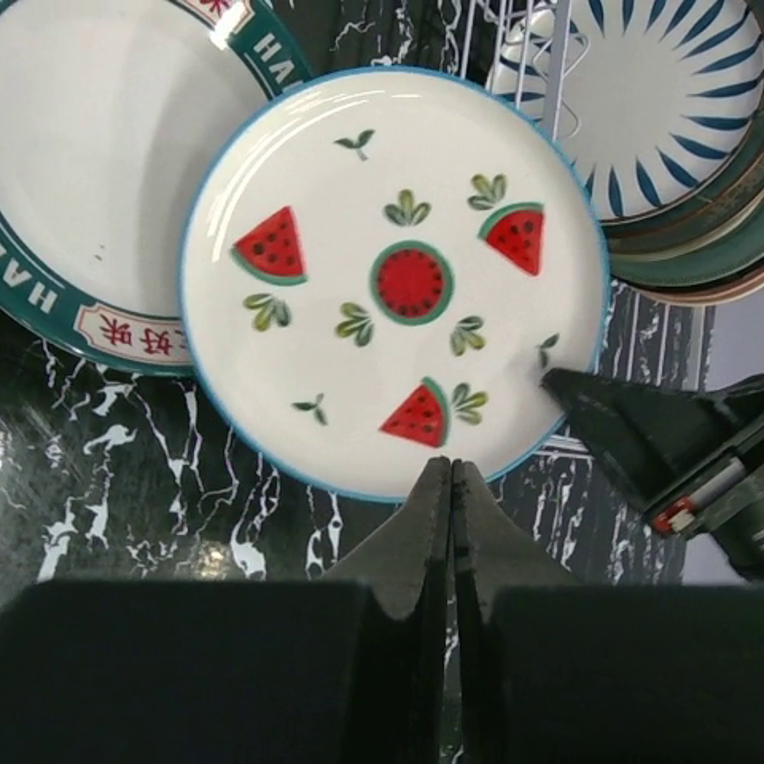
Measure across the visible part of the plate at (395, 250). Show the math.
True size ≈ 19.8 cm
Edge pixels: (189, 334), (597, 227)
Size in pixels = √((597 − 189)² + (334 − 227)²) = 422 px
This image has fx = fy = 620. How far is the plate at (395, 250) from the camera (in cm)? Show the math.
Depth = focal length × true size ÷ size in pixels = 620 × 19.8 ÷ 422 = 29.1 cm
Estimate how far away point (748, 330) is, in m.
1.008
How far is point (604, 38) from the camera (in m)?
0.443
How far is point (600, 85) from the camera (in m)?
0.437
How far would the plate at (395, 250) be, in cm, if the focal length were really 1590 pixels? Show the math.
Depth = focal length × true size ÷ size in pixels = 1590 × 19.8 ÷ 422 = 74.6 cm
